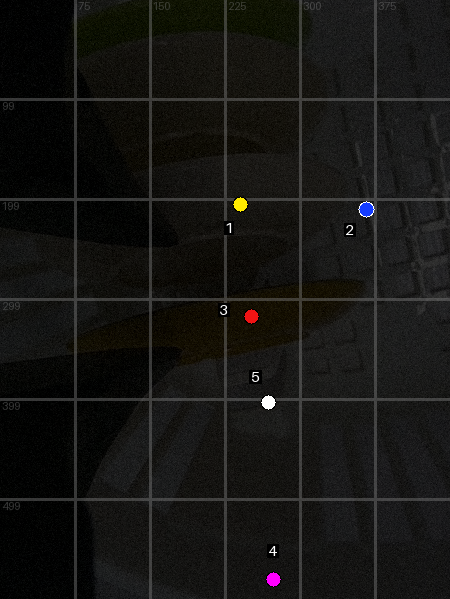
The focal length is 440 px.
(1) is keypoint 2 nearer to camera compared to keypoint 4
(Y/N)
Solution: N
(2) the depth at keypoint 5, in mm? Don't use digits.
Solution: two hundred fifty-six millimetres
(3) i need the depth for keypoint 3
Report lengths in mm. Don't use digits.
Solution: one hundred sixty-two millimetres
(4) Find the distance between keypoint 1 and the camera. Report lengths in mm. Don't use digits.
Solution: one hundred fifty-two millimetres
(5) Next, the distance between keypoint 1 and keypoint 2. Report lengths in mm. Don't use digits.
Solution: one hundred forty-six millimetres
